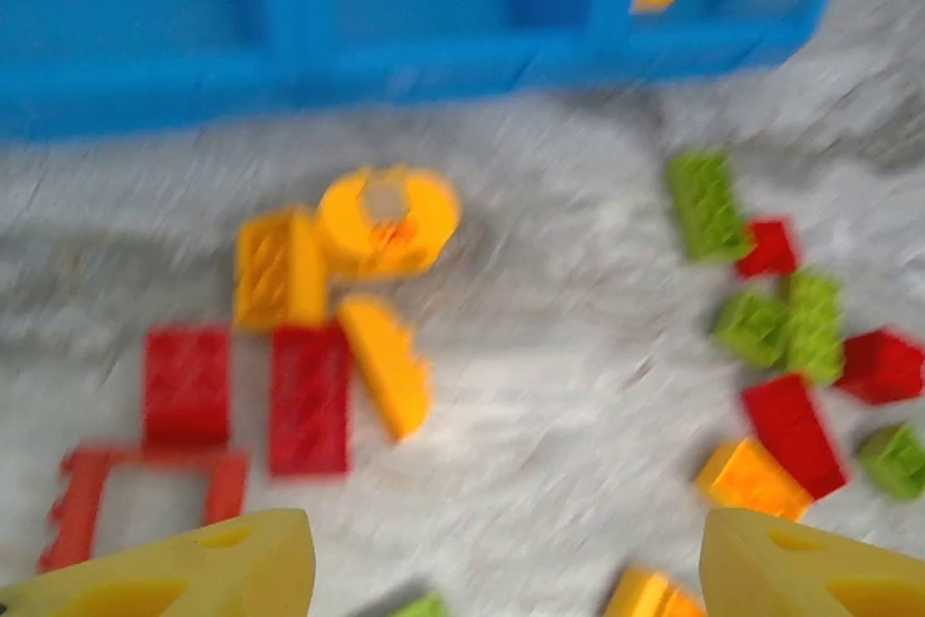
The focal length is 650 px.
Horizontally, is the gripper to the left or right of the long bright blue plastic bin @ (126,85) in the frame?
right
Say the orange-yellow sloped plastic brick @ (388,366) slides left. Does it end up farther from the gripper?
yes
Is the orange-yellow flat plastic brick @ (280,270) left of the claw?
yes
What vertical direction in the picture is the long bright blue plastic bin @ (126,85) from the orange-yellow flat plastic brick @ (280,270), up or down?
up
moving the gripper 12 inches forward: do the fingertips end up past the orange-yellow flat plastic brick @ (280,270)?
yes
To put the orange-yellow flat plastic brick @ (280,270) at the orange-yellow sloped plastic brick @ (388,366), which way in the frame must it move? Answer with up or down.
down
